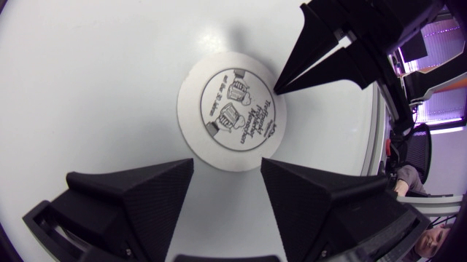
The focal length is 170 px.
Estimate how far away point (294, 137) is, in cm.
16.0
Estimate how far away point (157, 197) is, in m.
0.070
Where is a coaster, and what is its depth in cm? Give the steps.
Location: (230, 109)
Edge pixels: (231, 52), (231, 170)
Apparent span = 170 - 52 = 118 px
Real span ≈ 10.1 cm
Distance = focal length * real span / apparent span = 170 * 10.1 / 118 = 14.6 cm
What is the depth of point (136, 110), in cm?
10.5
